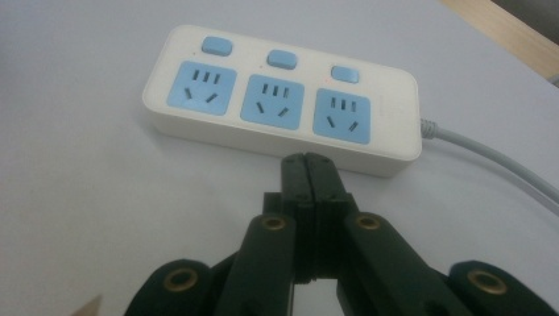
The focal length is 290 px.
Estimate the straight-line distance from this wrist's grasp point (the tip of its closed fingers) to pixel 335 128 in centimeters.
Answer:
6.6

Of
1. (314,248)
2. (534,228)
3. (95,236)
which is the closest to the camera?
(314,248)

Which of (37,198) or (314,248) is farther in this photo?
(37,198)

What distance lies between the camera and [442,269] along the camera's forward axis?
17.2cm

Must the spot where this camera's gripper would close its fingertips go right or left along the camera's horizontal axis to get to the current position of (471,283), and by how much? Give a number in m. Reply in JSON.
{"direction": "right", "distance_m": 0.028}

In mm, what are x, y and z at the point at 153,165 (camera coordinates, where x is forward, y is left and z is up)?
(176, 77, -5)

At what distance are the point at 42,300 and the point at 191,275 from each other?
136 mm

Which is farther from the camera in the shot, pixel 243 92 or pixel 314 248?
pixel 243 92

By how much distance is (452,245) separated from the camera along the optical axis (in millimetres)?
179

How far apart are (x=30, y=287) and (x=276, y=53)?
18.5 centimetres

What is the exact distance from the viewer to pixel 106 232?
0.515ft

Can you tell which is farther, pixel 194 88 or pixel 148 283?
pixel 194 88

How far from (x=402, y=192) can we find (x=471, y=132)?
0.084 metres

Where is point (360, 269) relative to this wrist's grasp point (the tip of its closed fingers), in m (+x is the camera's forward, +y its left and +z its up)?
(-0.050, -0.009, -0.018)

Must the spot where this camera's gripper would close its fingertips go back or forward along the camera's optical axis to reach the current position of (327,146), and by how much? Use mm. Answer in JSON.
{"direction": "forward", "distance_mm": 54}

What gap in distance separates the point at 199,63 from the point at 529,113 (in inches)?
10.39

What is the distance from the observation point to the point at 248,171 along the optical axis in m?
0.182

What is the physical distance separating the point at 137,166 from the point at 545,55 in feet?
1.331

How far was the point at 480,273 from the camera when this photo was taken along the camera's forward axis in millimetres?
57

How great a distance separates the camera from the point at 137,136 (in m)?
0.183

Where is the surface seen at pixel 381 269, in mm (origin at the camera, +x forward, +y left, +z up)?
(56, -20, -22)

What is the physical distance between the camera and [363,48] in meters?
0.242

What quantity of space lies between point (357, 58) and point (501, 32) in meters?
0.201

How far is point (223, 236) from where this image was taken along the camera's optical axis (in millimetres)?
164

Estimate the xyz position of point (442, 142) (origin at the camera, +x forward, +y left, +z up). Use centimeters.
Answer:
(21.1, -12.1, 1.1)

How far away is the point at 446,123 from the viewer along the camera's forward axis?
220 mm

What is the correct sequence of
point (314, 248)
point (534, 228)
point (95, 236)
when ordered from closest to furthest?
point (314, 248)
point (95, 236)
point (534, 228)
